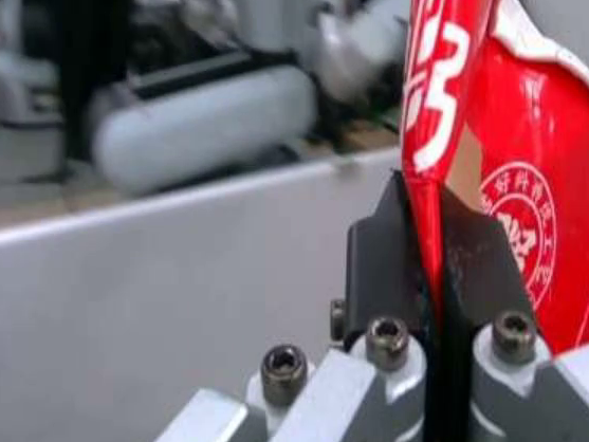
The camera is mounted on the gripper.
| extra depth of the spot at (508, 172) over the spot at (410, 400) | 0.06 m |
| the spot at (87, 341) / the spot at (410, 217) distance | 0.73 m |
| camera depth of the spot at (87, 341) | 0.77 m |
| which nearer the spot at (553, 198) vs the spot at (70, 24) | the spot at (553, 198) |
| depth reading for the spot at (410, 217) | 0.12 m |
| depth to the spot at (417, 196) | 0.12 m |
